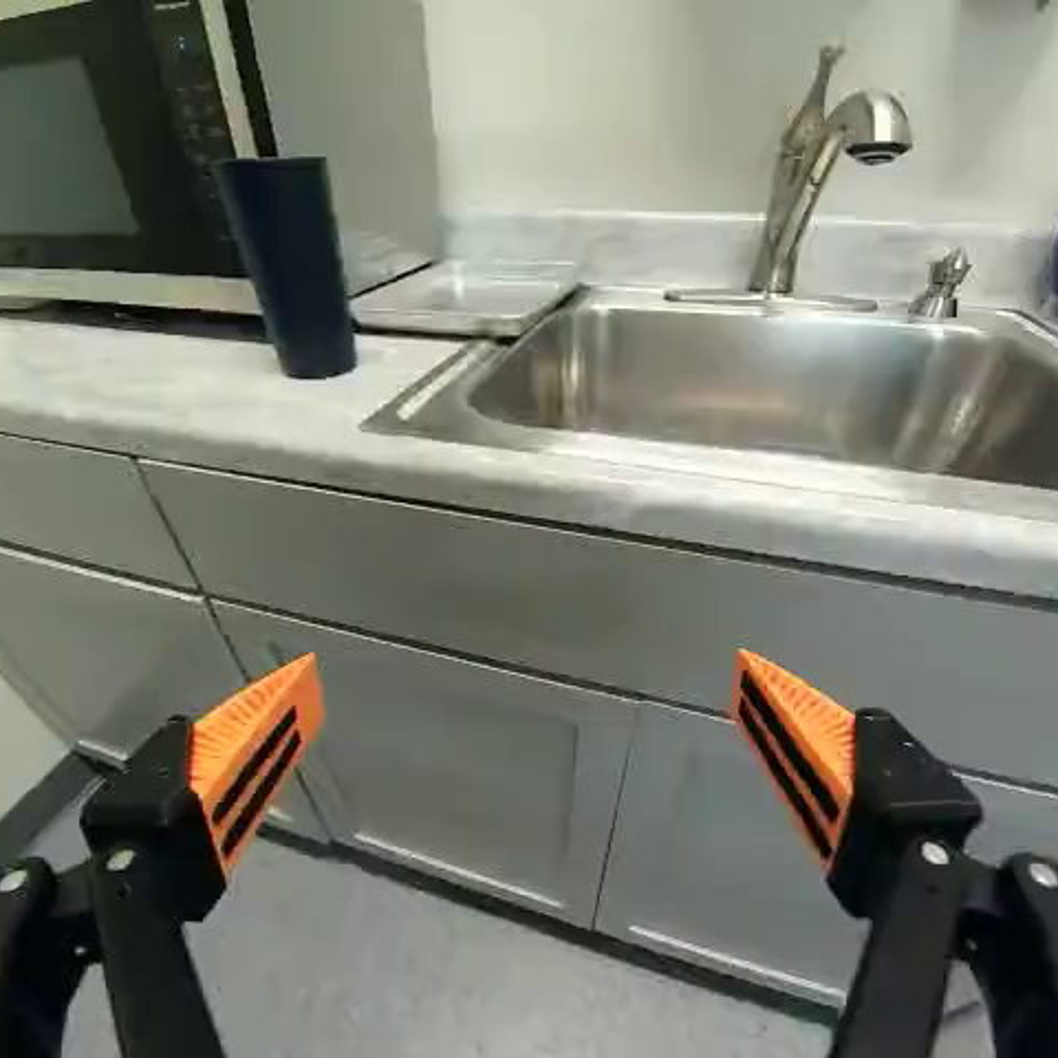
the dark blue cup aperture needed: 8.1 cm
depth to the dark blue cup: 43.4 cm
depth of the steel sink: 68.7 cm
